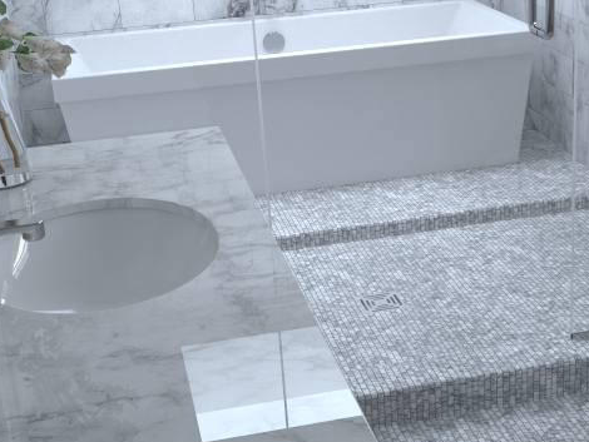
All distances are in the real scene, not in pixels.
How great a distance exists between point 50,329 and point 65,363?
12 centimetres

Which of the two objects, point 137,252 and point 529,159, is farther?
point 529,159

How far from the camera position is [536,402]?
9.89ft

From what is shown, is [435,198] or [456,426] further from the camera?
[435,198]

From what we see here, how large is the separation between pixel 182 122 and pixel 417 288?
157 centimetres

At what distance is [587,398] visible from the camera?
3.01 metres

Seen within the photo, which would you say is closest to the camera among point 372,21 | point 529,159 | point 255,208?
point 255,208

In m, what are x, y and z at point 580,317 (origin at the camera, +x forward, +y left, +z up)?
(5.00, -1.30, -0.44)

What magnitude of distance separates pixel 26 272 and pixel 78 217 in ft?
0.51

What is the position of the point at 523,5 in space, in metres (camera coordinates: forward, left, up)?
(6.48, -1.35, 1.27)

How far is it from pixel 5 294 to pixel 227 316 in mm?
567

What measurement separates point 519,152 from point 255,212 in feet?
14.2

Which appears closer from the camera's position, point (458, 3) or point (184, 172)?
point (184, 172)

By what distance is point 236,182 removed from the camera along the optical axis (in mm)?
2207

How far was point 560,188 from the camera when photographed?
5753 millimetres

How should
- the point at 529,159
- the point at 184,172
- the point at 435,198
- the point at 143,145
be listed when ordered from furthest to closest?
the point at 529,159 → the point at 435,198 → the point at 143,145 → the point at 184,172

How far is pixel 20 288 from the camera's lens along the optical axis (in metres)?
2.04

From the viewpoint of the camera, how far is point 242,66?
18.6 feet

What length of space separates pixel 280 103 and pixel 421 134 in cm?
76

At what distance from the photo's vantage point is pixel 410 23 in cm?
647

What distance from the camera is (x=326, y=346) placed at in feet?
4.96

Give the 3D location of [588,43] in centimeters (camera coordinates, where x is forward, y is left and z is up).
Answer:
(596, -160, 97)

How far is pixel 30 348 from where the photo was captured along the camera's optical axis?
5.17 ft
